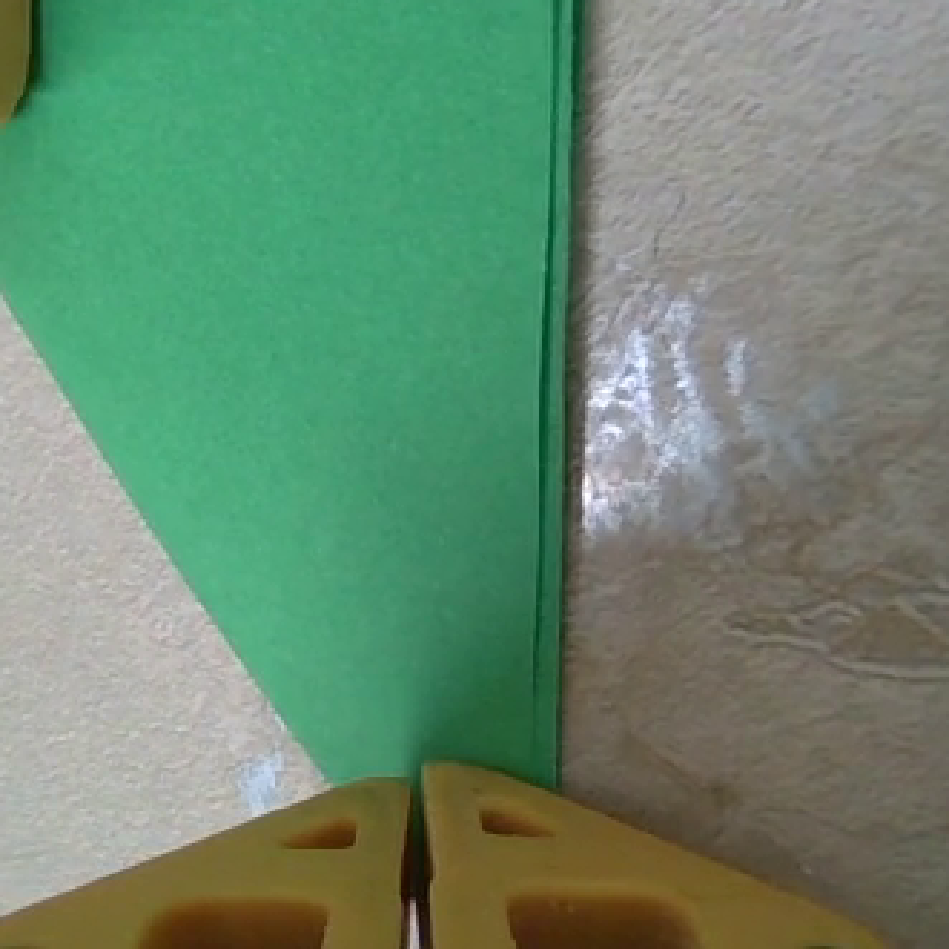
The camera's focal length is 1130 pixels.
axial distance tip to the paper at (339, 253): 10 mm.
the paper at (339, 253) offset above or below gripper aim (wrist camera): Up by 46 mm.
the paper at (339, 253) lateral position vs fingertips: Left by 6 mm.
